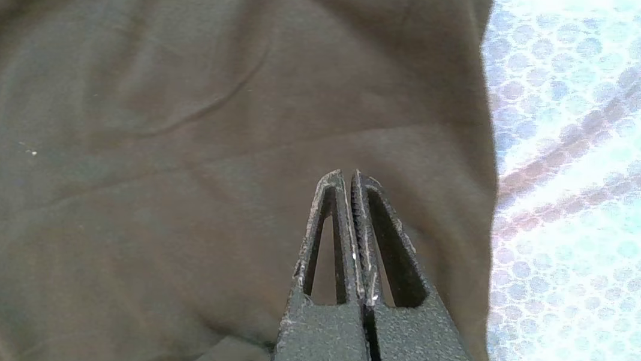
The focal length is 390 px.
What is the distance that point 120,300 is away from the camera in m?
0.192

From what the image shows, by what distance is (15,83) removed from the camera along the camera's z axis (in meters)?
0.186

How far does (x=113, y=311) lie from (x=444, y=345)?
179mm

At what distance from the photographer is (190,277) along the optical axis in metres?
0.185

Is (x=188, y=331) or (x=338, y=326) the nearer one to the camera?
(x=338, y=326)

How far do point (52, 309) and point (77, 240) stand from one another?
0.142 ft

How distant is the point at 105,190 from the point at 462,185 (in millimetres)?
165

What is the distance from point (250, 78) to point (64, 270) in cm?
13.9

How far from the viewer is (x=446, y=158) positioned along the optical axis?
15.7 cm

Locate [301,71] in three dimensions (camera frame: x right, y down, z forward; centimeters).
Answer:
(-0.8, -4.7, 16.5)

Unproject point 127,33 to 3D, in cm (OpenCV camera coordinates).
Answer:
(-8.8, -6.7, 17.5)

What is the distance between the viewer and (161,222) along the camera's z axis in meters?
0.184

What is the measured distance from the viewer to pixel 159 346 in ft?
0.632

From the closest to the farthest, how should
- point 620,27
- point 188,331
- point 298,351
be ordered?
1. point 298,351
2. point 620,27
3. point 188,331

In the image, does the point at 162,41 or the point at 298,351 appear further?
the point at 162,41

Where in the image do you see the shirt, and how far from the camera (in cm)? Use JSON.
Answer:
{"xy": [171, 176], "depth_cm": 18.0}

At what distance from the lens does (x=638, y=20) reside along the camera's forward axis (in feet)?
0.446

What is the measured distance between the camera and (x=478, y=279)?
15.8 centimetres
